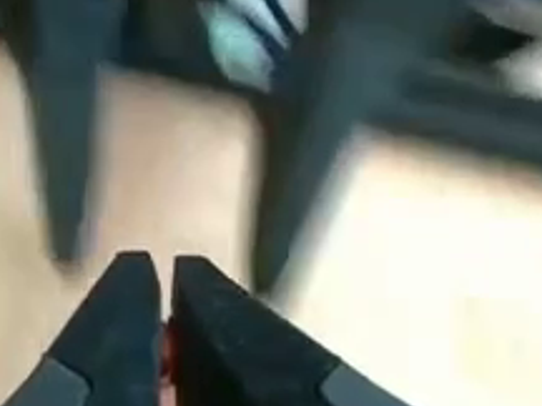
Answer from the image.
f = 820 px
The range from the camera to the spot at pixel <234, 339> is 8.2 cm.
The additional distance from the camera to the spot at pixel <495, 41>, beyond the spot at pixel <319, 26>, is 4.0 cm.
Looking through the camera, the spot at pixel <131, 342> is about 7.8 cm away.
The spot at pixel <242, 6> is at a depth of 48.6 cm.
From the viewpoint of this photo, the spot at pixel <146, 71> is 47.8 cm away.
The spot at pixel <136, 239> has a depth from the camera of 37.6 cm.
